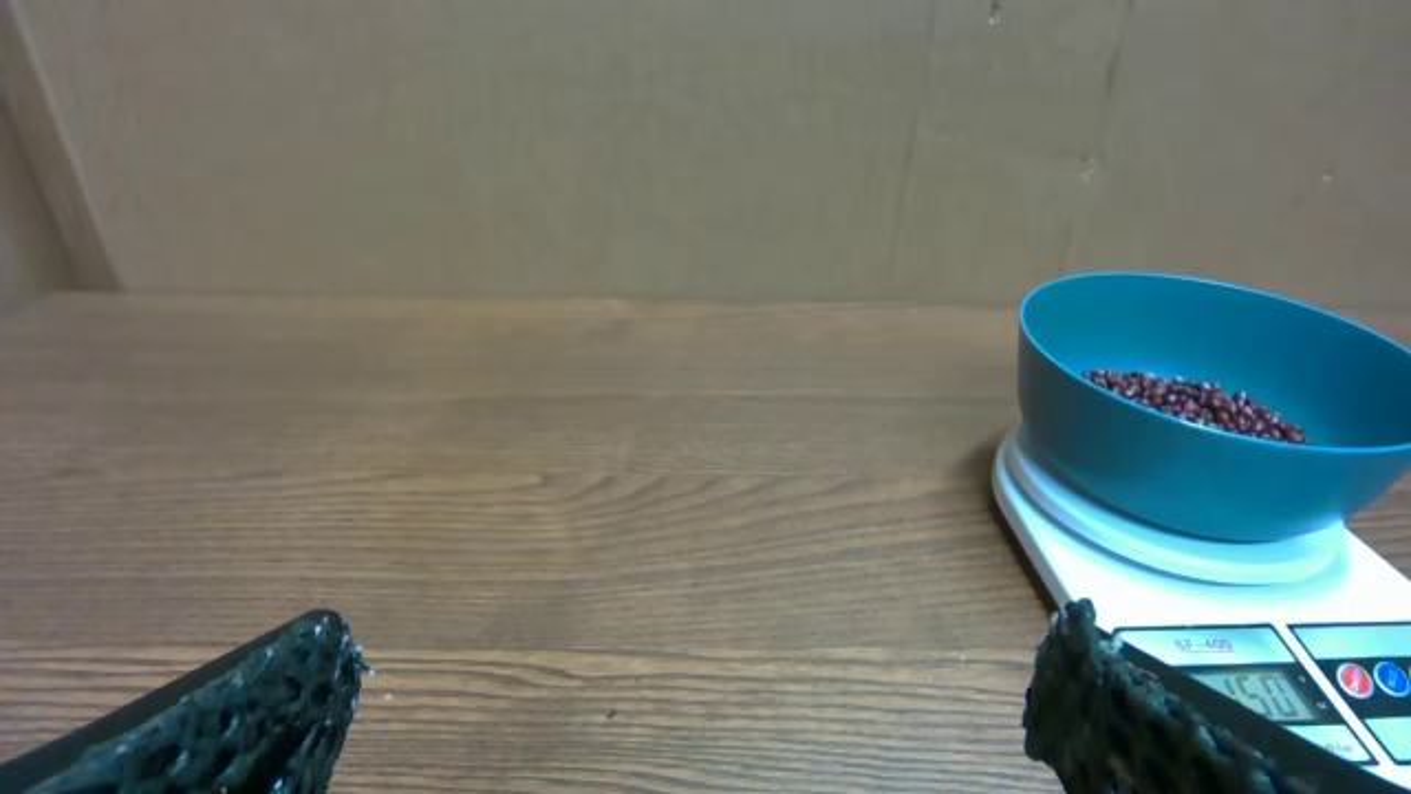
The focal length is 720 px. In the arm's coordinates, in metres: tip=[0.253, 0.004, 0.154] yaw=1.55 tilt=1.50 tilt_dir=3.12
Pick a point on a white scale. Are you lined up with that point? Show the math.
White scale: pixel (1275, 618)
Spot straight below the gripper: below the image
Offset right in the image ≈ 0.233 m
Offset up in the image ≈ 0.139 m
Image right, in the arm's axes = (cos(yaw), sin(yaw)) = (cos(1.55), sin(1.55)) = (0.021, 1.000)
Image up, in the arm's axes = (-sin(yaw), cos(yaw)) = (-1.000, 0.021)
Move = offset right * image right + offset up * image up = 0.233 * (0.021, 1.000) + 0.139 * (-1.000, 0.021) = (-0.134, 0.236) m
Target = tip + move = (0.253, 0.004) + (-0.134, 0.236) = (0.119, 0.240) m
Distance to move = sqrt((-0.134)^2 + 0.236^2) = 0.271 m
Lined up (within 0.02 m)? 0.271 >= 0.02, so no
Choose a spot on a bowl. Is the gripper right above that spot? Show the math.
Bowl: pixel (1222, 486)
Spot straight below the gripper: below the image
Offset right in the image ≈ 0.197 m
Offset up in the image ≈ 0.151 m
Image right, in the arm's axes = (cos(yaw), sin(yaw)) = (cos(1.55), sin(1.55)) = (0.021, 1.000)
Image up, in the arm's axes = (-sin(yaw), cos(yaw)) = (-1.000, 0.021)
Move = offset right * image right + offset up * image up = 0.197 * (0.021, 1.000) + 0.151 * (-1.000, 0.021) = (-0.147, 0.200) m
Target = tip + move = (0.253, 0.004) + (-0.147, 0.200) = (0.106, 0.204) m
Distance to move = sqrt((-0.147)^2 + 0.200^2) = 0.248 m
Lined up (within 0.02 m)? 0.248 >= 0.02, so no
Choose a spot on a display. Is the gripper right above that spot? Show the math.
Display: pixel (1262, 687)
Spot straight below the gripper: below the image
Offset right in the image ≈ 0.211 m
Offset up in the image ≈ 0.110 m
Image right, in the arm's axes = (cos(yaw), sin(yaw)) = (cos(1.55), sin(1.55)) = (0.021, 1.000)
Image up, in the arm's axes = (-sin(yaw), cos(yaw)) = (-1.000, 0.021)
Move = offset right * image right + offset up * image up = 0.211 * (0.021, 1.000) + 0.110 * (-1.000, 0.021) = (-0.106, 0.213) m
Target = tip + move = (0.253, 0.004) + (-0.106, 0.213) = (0.147, 0.217) m
Distance to move = sqrt((-0.106)^2 + 0.213^2) = 0.238 m
Lined up (within 0.02 m)? 0.238 >= 0.02, so no
